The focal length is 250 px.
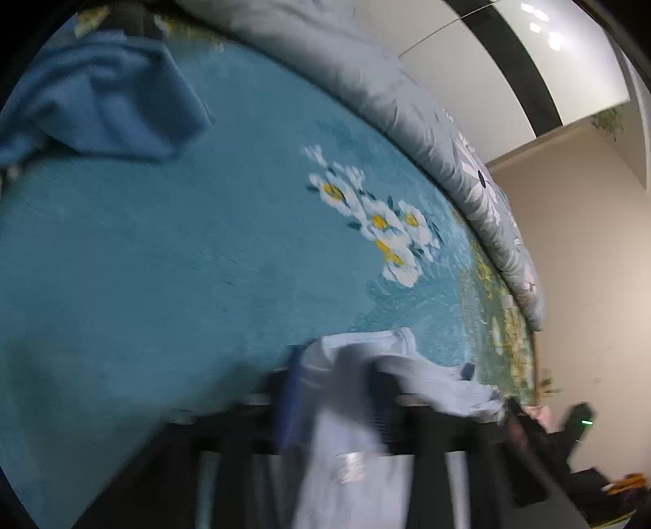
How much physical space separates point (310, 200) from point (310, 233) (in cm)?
3.5

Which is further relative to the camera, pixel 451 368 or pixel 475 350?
pixel 475 350

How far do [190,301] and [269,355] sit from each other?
57 mm

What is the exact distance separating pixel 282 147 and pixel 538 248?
2.693 m

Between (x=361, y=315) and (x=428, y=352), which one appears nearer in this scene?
(x=361, y=315)

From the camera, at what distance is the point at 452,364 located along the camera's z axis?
278 millimetres

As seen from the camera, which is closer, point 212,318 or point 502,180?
point 212,318

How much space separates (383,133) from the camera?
1.169 feet

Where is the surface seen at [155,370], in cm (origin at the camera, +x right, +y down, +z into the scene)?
(-8.9, 4.5, 9.9)

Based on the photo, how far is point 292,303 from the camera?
16.7 cm

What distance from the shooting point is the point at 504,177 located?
240.4 centimetres

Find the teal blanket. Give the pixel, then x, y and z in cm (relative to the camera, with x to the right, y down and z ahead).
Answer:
[162, 264], at (-9.4, -1.1, 11.7)

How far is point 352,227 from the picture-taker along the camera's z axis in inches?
9.22

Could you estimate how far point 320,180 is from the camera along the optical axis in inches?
8.90

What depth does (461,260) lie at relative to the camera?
39.7 cm

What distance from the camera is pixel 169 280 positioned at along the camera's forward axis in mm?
118

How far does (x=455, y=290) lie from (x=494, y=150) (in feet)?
5.666

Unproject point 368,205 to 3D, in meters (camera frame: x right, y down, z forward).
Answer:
(0.044, -0.086, 0.263)
